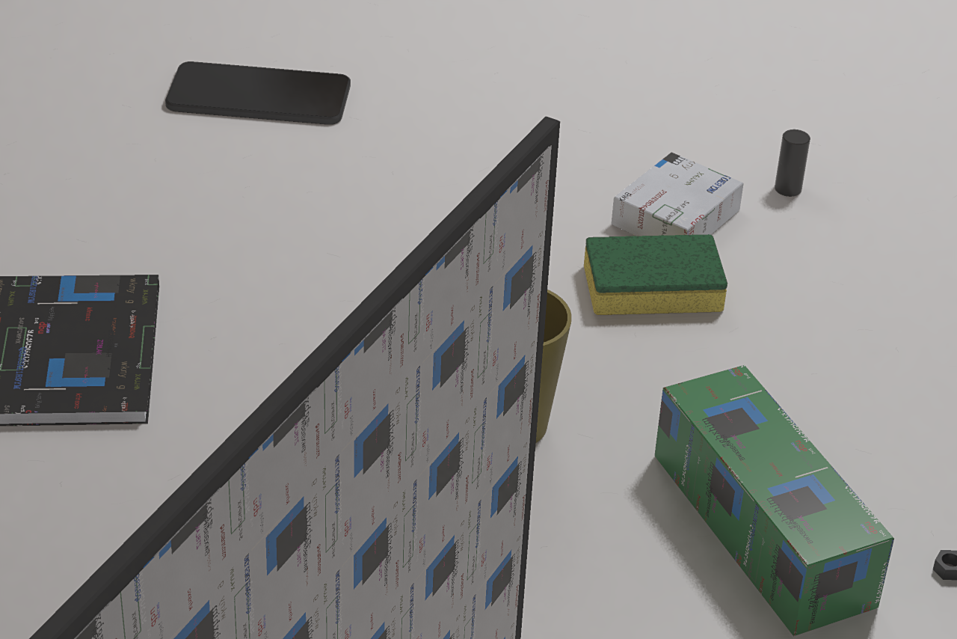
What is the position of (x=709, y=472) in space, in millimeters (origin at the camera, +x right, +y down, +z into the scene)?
(161, 106, 1430)

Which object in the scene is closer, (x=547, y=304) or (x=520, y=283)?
(x=520, y=283)

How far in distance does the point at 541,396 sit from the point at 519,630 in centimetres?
32.7

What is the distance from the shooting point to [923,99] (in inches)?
75.27

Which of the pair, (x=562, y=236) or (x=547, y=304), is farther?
(x=562, y=236)

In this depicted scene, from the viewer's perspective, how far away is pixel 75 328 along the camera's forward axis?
5.177ft

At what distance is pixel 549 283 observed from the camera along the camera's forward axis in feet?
5.474

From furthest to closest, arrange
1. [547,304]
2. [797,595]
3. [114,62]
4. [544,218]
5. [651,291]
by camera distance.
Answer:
[114,62] → [651,291] → [547,304] → [797,595] → [544,218]

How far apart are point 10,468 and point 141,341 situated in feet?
0.504

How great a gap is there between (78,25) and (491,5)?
1.307 ft

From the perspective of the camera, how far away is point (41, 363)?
154.4 cm

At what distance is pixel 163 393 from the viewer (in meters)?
1.542

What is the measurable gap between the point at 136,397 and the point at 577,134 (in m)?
0.521

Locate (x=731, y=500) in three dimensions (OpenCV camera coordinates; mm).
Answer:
(173, 124, 1410)

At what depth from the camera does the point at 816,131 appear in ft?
6.110

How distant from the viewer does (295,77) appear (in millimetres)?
1883

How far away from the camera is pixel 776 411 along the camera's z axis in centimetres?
145.1
